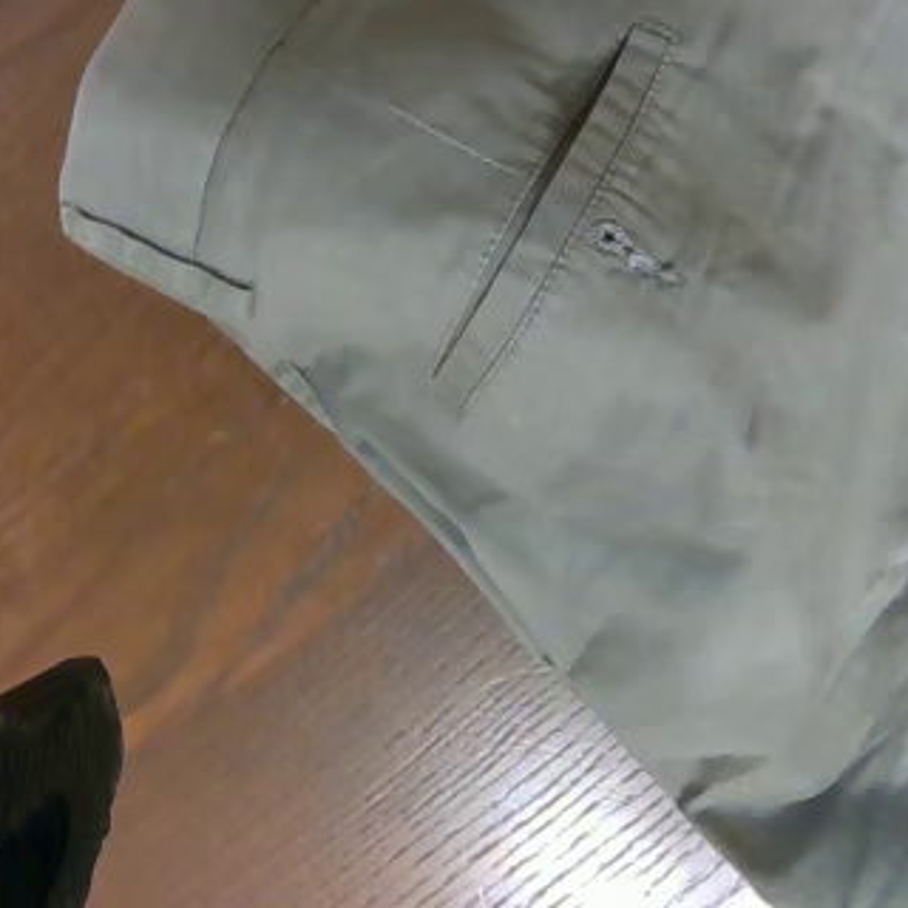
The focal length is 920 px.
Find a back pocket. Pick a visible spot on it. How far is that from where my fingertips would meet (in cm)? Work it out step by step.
Where the fingertips would meet: at (560, 731), depth ≈ 9.5 cm
Back pocket: at (574, 171), depth ≈ 21.6 cm
Ahead = object depth − fingertip depth = 21.6 − 9.5 = 12.1 cm
Right of the fingertips ≈ 0.3 cm
Down from the fingertips ≈ -8.7 cm
Distance = √(ahead² + right² + down²) = √(12.1² + 0.3² + (-8.7)²) = 14.9 cm
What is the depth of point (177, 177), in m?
0.220
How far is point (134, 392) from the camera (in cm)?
28.6
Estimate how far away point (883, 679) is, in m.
0.252
